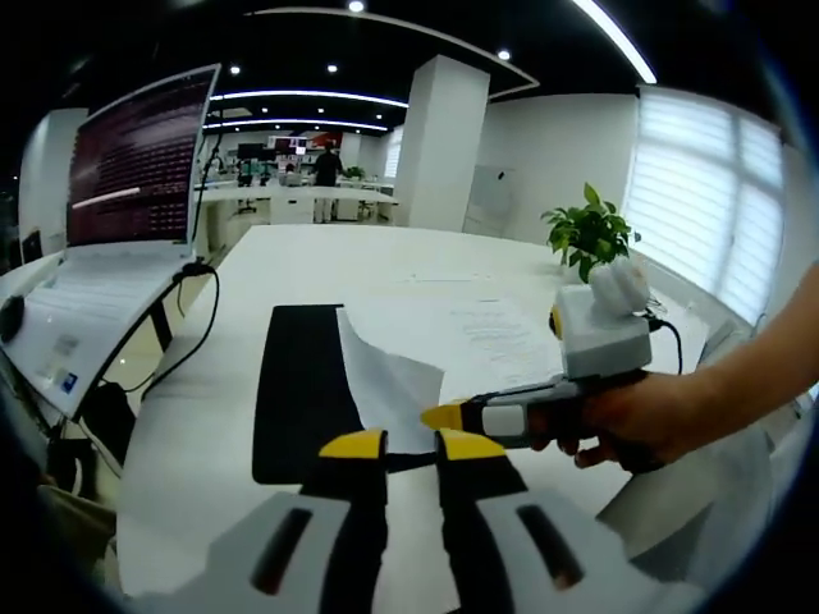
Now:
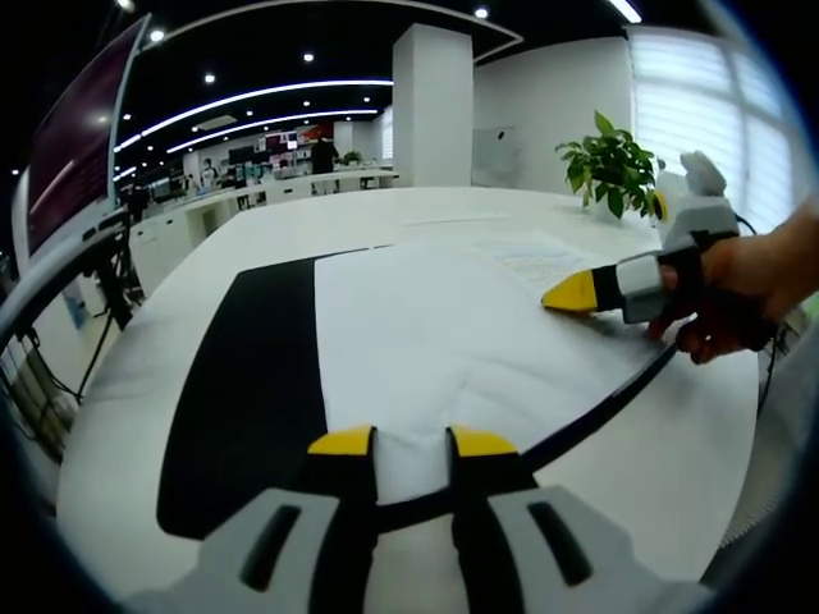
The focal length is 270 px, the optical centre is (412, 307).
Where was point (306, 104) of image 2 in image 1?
[320, 111]
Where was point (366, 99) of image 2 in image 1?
[379, 116]
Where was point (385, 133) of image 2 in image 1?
[391, 152]
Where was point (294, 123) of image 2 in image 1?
[306, 126]
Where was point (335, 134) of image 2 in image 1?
[343, 145]
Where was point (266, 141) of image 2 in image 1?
[276, 141]
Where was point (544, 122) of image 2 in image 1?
[544, 169]
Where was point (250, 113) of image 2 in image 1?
[265, 110]
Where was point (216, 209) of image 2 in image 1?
[220, 204]
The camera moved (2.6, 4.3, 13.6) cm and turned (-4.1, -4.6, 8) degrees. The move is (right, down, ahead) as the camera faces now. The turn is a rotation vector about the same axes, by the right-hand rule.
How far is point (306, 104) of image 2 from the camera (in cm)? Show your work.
Match in image 1: (320, 111)
Lens distortion: too large to triangulate
Depth ≈ 465.9 cm
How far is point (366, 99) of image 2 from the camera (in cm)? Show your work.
Match in image 1: (379, 116)
Lens distortion: too large to triangulate
Depth ≈ 504.1 cm
